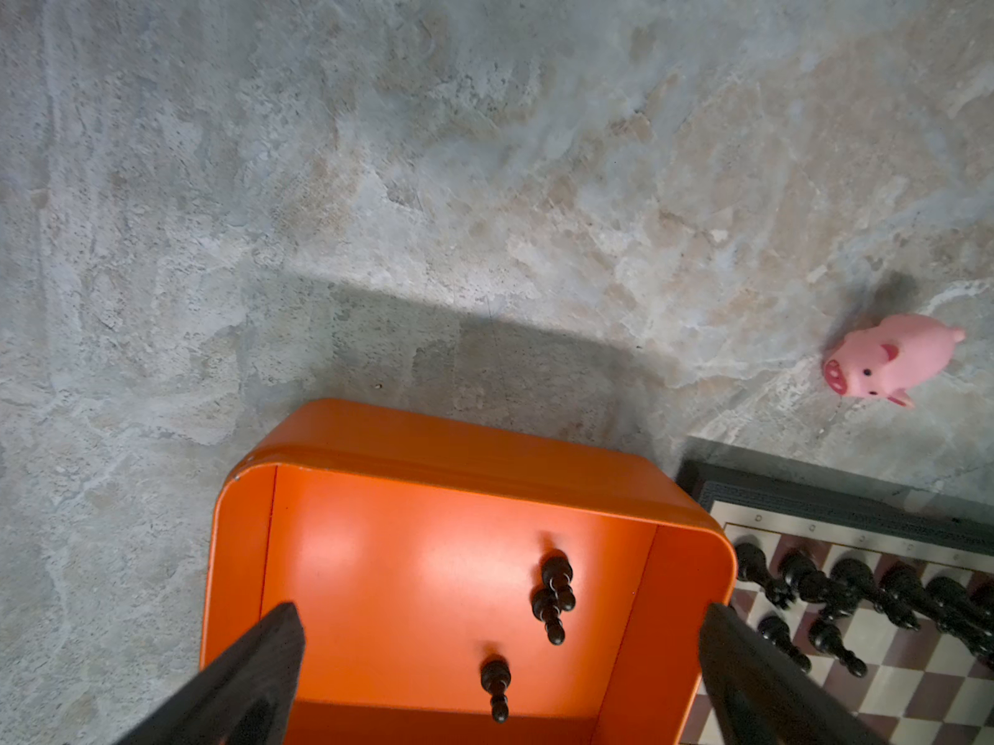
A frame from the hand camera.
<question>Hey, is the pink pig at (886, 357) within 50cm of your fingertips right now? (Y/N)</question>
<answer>Y</answer>
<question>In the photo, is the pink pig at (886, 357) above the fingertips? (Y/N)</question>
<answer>Y</answer>
